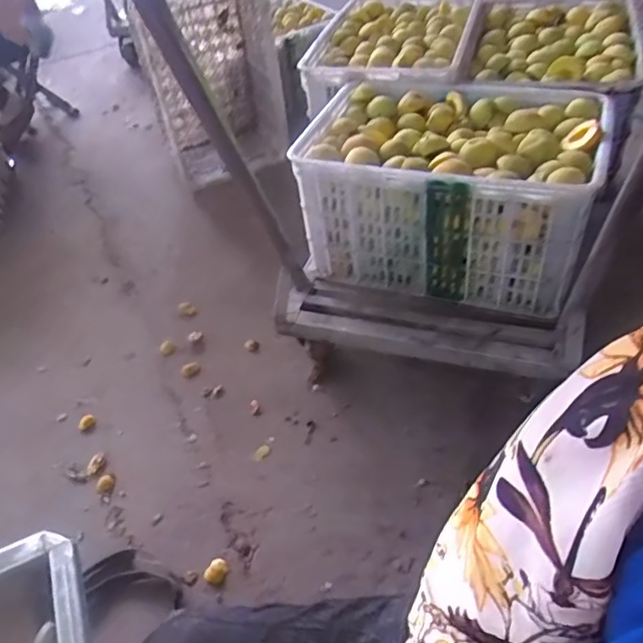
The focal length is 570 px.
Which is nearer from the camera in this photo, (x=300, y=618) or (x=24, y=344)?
(x=300, y=618)

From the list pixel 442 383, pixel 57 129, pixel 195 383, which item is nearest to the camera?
pixel 442 383

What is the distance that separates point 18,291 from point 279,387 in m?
0.893

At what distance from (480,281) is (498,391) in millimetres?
225

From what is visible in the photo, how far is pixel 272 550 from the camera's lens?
0.937 m

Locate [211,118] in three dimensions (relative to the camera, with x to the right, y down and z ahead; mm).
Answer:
(-139, -259, 727)

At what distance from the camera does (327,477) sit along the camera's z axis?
3.320 feet

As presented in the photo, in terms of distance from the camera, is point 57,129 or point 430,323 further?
point 57,129

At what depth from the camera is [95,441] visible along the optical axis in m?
1.148

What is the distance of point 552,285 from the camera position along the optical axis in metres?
1.023

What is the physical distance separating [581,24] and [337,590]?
5.045 ft

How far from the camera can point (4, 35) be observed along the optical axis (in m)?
2.014

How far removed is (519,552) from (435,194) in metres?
0.790

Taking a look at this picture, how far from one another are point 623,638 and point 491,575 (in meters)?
0.097

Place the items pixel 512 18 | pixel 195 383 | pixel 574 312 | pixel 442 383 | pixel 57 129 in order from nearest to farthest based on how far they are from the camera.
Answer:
pixel 574 312, pixel 442 383, pixel 195 383, pixel 512 18, pixel 57 129

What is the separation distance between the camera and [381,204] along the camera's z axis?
1.079 meters

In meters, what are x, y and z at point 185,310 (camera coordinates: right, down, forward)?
(-0.352, -0.027, 1.482)

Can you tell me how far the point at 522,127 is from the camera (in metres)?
1.106

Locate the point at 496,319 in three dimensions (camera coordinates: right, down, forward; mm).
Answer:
(334, -4, 1092)

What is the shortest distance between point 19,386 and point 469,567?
1.238 metres

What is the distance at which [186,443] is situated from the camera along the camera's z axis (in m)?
1.131

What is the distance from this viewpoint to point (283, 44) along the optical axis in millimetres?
2237

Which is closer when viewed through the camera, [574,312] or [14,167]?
[574,312]
